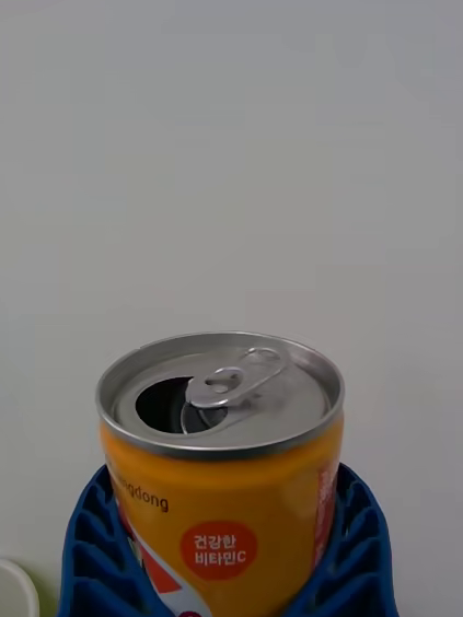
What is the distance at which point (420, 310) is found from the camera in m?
0.17

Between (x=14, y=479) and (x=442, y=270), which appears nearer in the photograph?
(x=442, y=270)

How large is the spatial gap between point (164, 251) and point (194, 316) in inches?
1.31

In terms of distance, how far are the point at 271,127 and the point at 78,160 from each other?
0.298 ft

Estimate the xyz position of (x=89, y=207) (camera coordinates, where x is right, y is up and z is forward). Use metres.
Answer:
(-0.068, 0.048, 0.203)

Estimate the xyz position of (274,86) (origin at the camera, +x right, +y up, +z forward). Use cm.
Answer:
(1.7, 8.9, 17.2)

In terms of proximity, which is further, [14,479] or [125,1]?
[14,479]

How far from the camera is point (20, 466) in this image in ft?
0.84

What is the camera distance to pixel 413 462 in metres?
0.19

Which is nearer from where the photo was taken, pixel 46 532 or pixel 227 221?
pixel 227 221

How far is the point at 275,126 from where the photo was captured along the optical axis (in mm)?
175

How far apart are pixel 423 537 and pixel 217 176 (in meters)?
0.19

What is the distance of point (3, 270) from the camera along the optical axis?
0.740 ft

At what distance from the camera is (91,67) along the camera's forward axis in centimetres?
18.7

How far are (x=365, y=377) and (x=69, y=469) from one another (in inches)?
6.89

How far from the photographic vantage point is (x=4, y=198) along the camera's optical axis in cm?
21.5

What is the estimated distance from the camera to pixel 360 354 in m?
0.18

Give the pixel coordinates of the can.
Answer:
(221, 489)
